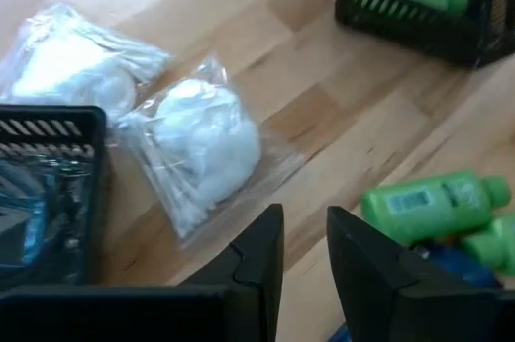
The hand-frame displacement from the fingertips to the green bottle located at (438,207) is 0.092 metres to the right, 0.036 metres down and 0.082 metres forward.
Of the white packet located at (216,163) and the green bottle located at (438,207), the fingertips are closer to the white packet.
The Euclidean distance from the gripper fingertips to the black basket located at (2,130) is 0.174 metres.
